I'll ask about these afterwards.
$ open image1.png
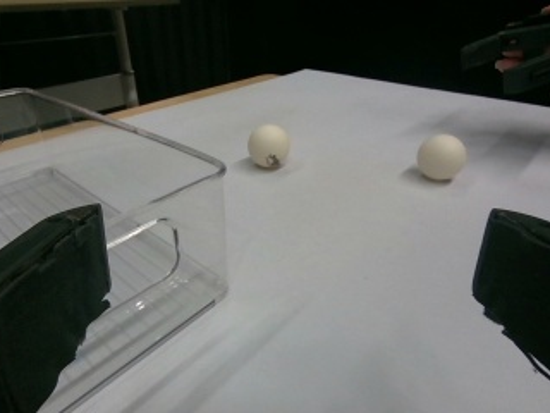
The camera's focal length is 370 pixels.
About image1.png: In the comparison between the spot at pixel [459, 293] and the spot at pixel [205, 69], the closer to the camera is the spot at pixel [459, 293].
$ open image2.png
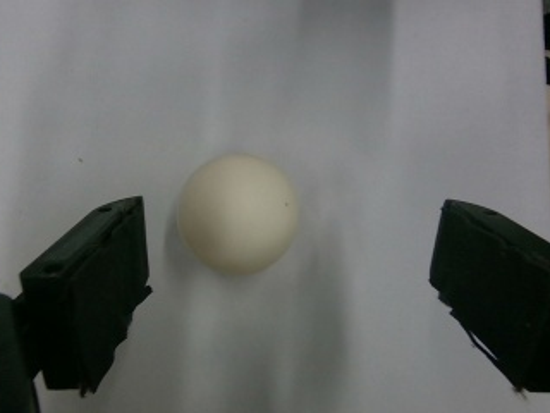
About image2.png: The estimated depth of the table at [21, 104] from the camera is 5.7 inches.
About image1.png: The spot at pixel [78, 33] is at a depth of 52.4 inches.
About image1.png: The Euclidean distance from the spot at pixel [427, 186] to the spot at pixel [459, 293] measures 5.3 inches.
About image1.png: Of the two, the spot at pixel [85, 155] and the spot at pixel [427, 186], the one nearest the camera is the spot at pixel [85, 155].
